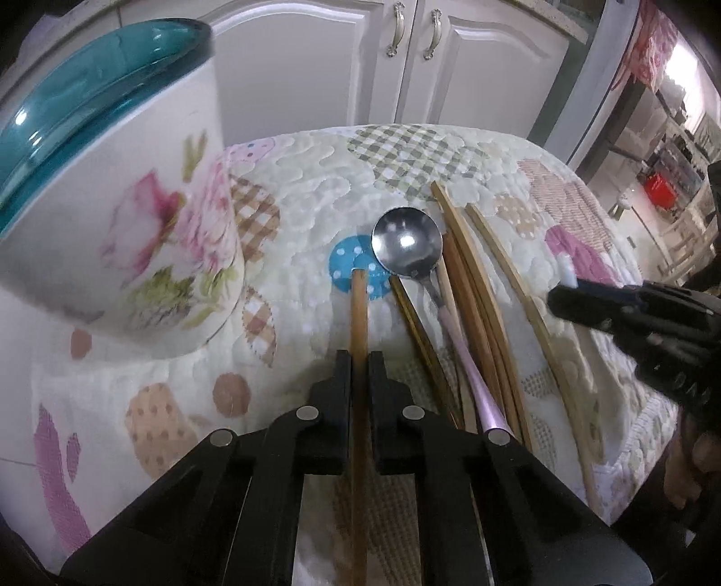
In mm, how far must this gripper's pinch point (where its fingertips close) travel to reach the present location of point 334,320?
26

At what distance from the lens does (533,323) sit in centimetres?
14.6

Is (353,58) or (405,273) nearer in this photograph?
(405,273)

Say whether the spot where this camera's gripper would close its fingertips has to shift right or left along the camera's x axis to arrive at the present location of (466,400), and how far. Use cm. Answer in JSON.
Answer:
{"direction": "right", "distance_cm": 5.2}

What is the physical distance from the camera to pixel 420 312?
14.3cm

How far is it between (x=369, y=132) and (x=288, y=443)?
0.25 m

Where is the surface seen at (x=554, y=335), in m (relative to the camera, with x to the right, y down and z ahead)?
(0.126, 0.026, 0.143)

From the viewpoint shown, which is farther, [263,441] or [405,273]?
[405,273]

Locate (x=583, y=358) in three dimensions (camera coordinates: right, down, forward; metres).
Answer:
(0.152, 0.043, 0.136)

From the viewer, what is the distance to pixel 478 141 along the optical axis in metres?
0.24

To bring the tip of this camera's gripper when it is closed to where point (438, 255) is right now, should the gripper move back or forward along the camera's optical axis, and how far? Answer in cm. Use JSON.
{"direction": "forward", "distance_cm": 2.1}

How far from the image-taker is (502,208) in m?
0.19

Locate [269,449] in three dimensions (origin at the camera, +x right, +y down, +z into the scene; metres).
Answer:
(-0.023, 0.040, 0.062)

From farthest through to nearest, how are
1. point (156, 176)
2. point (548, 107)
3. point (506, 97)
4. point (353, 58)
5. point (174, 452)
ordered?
point (548, 107), point (506, 97), point (353, 58), point (174, 452), point (156, 176)

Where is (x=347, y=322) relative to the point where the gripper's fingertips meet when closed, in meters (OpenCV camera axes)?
(-0.004, -0.021, 0.008)

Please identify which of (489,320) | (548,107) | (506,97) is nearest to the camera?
(489,320)

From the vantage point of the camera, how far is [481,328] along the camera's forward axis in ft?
0.44

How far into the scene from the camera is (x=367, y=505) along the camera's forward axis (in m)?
0.10

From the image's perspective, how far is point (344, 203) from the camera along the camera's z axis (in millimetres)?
177

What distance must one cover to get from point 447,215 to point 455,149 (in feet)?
0.33

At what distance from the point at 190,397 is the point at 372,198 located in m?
0.16

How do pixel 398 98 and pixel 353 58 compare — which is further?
pixel 398 98

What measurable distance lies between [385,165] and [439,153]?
0.06 m

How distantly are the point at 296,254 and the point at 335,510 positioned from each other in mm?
134

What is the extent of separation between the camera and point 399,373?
127 millimetres

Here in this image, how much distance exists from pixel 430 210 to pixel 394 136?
0.315 feet

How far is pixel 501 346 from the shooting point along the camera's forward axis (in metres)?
0.13
